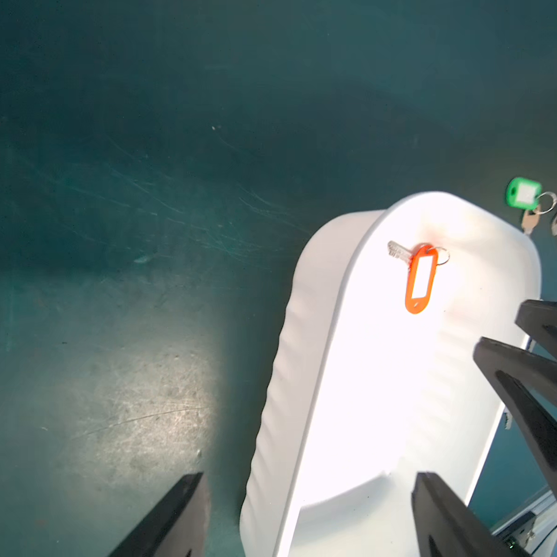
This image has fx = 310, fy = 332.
Question: how much to nudge the hand left or right for the orange-tagged key
Give it in cm. A rough figure will do.
Answer: right 8 cm

Question: If you want to line up with the green tag, is it a left or a right move?
Answer: right

Question: depth of the green tag
Give it in cm. A rough figure will do.
Answer: about 26 cm

Question: Going 30 cm along the direction the fingers point: short of the orange-tagged key still?
Answer: no

Question: How much up or down, in end-effector terms, separates the jaws' aim from the green tag in cm? A rough figure will do.
Answer: up 4 cm

